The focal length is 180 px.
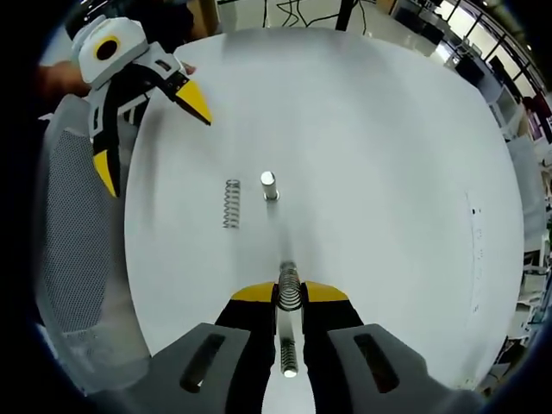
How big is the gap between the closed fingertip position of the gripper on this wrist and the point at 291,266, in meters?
0.05

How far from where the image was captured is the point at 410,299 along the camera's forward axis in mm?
171

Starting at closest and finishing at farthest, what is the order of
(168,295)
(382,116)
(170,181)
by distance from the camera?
(168,295)
(170,181)
(382,116)

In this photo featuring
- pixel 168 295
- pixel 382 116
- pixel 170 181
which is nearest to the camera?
pixel 168 295

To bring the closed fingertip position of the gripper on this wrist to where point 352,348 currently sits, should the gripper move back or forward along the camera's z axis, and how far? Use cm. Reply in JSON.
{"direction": "back", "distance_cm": 8.3}

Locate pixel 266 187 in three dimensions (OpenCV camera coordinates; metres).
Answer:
(-0.015, -0.013, 0.155)

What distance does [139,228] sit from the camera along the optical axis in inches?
7.20

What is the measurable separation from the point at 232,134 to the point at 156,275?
20.2 cm

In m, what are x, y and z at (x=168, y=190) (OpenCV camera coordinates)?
(-0.142, -0.016, 0.195)

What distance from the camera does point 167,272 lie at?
17.3 cm

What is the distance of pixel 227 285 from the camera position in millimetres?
174

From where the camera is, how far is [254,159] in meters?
0.20

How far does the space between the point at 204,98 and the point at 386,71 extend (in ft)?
1.16

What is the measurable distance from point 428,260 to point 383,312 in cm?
9.5

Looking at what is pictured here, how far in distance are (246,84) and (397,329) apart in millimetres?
408

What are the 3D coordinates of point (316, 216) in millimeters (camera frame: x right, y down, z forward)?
(35, 14, 192)

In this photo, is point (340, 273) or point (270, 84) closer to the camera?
point (340, 273)

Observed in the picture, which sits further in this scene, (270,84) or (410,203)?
(270,84)

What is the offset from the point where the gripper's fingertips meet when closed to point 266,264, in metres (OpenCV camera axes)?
(-0.022, 0.001, 0.055)

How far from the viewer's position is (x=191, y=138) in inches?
8.28

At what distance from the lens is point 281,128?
21.5 cm

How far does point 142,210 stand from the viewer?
7.41 inches

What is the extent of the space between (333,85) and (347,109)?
5.3cm

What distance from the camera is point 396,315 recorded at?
16.7 centimetres

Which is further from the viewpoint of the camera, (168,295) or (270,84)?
(270,84)

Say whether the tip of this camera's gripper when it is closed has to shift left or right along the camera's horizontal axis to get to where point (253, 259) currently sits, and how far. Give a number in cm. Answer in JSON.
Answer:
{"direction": "left", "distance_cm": 3.5}

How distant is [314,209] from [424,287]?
0.637ft
